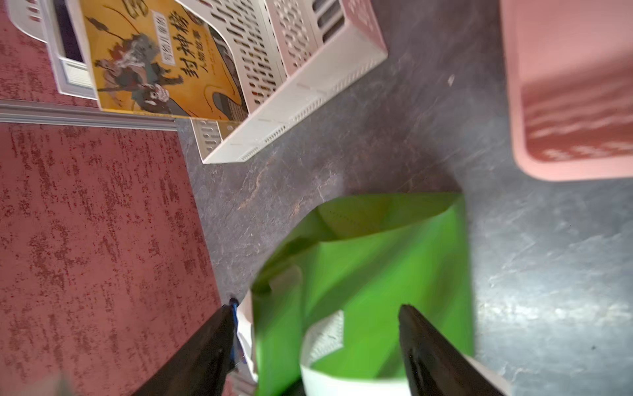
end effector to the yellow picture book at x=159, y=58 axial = 21.4 cm.
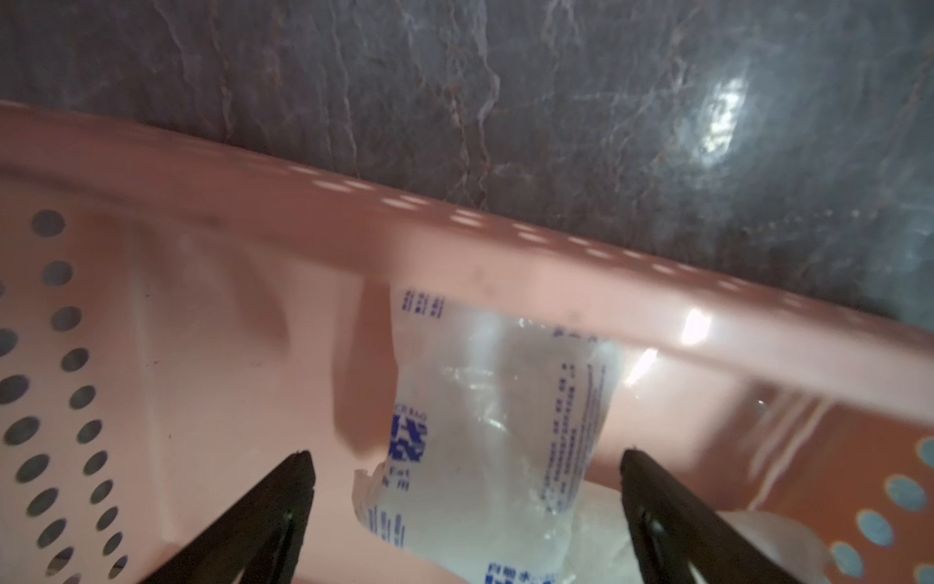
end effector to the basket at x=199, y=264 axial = 4.5 cm.
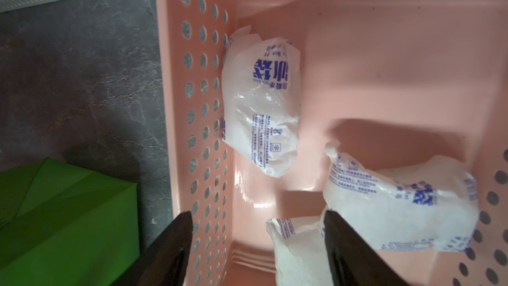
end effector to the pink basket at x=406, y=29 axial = 8.3 cm.
